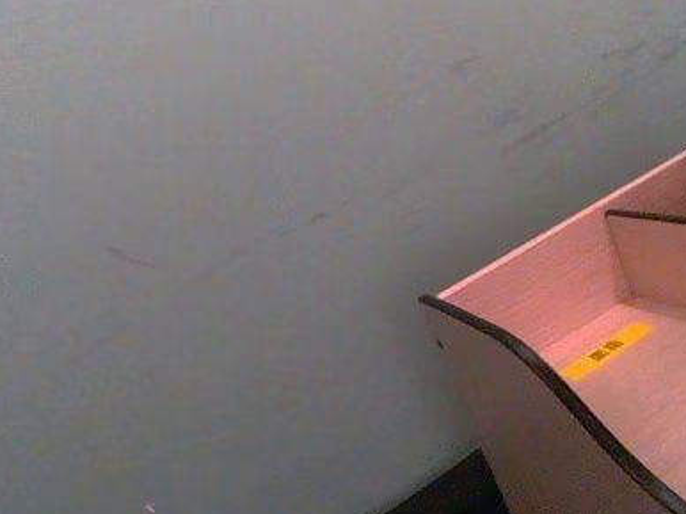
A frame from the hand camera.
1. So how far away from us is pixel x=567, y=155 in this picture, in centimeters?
About 44.1 cm.
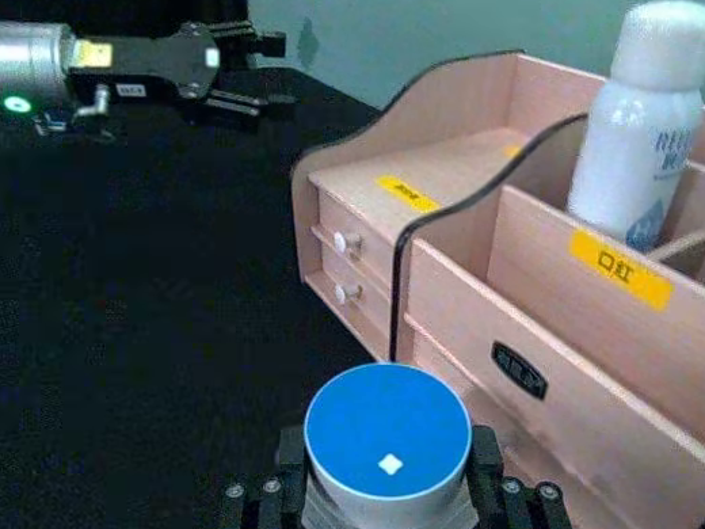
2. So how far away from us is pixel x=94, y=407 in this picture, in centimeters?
About 29.2 cm.
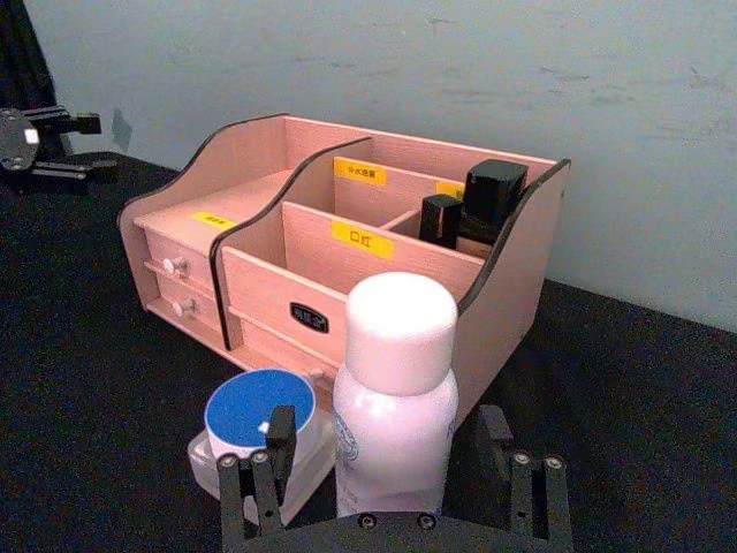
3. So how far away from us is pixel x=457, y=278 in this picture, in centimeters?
About 26.2 cm.
